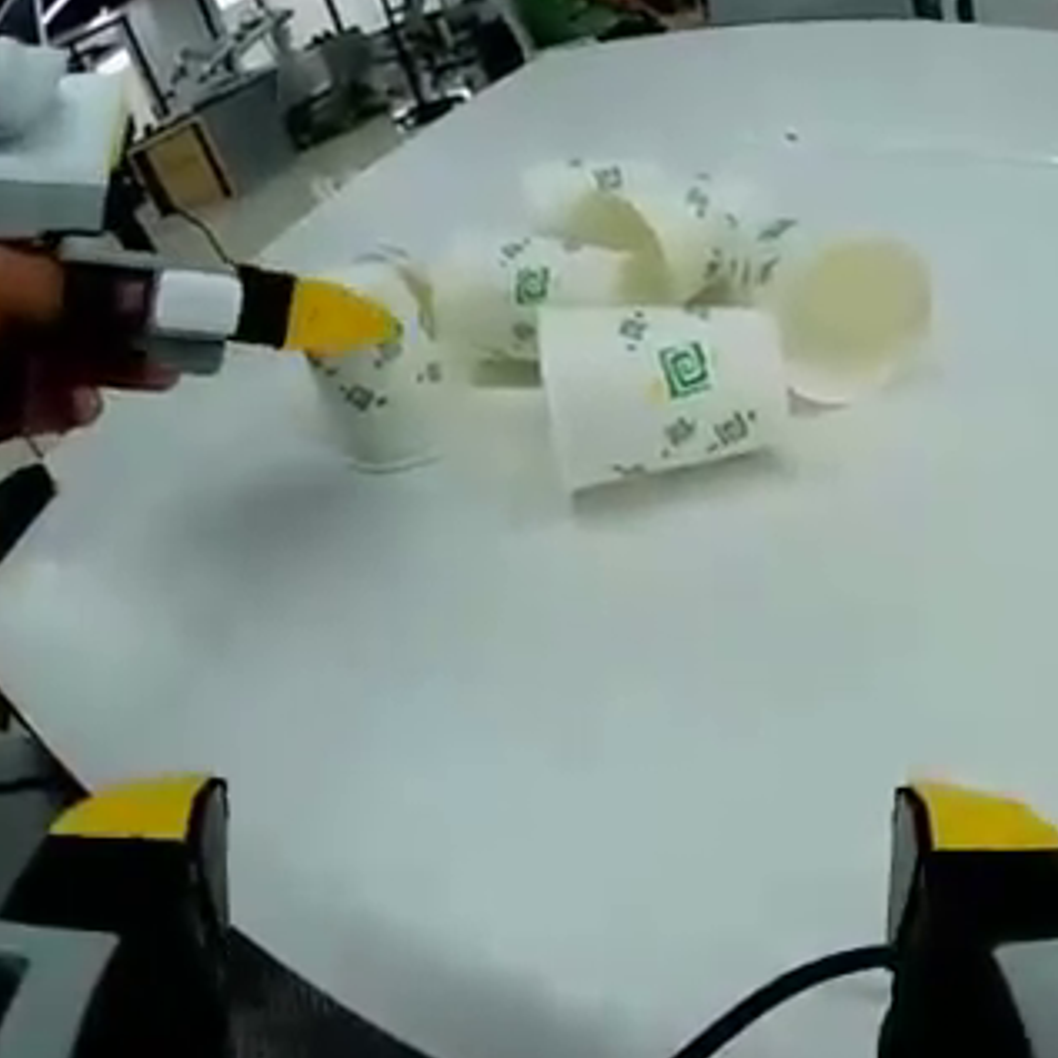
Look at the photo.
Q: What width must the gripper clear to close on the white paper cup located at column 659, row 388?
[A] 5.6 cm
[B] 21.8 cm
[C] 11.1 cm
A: [A]
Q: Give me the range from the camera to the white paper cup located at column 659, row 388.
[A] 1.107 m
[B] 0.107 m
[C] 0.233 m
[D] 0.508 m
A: [C]
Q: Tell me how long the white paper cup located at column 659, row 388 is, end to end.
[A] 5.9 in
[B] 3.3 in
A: [B]
